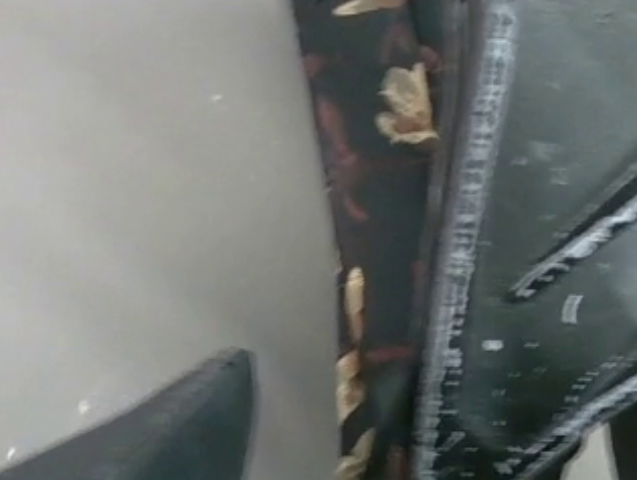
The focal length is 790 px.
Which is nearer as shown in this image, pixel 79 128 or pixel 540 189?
pixel 540 189

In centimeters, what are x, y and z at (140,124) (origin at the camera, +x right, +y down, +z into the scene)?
(-4.7, -3.1, 22.0)

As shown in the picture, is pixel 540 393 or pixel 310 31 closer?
pixel 540 393

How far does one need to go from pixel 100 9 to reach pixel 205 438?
153 mm

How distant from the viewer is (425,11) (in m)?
0.201

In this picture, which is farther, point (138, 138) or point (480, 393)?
point (138, 138)

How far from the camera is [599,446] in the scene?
0.591ft

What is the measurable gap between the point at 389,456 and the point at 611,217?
0.169 ft

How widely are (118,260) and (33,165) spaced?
0.118 feet

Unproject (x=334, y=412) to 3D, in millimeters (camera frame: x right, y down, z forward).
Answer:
(4, 41, 187)

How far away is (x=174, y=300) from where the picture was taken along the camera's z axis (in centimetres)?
20.0

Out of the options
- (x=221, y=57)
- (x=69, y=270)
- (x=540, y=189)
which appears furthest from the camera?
(x=221, y=57)

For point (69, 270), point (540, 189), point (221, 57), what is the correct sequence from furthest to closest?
point (221, 57) > point (69, 270) > point (540, 189)

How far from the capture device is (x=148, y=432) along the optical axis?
0.105 metres

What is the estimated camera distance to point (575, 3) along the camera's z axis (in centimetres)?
10.3

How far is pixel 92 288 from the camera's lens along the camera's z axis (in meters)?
0.202

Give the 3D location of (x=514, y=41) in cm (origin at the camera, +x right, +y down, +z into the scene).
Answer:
(2.6, -2.6, 10.3)

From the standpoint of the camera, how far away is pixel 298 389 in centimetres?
19.0

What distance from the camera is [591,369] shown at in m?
0.113

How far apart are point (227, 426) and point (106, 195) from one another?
0.314ft

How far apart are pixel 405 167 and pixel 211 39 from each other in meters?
0.077

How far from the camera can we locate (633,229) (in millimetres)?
108

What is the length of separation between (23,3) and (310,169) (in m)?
0.097
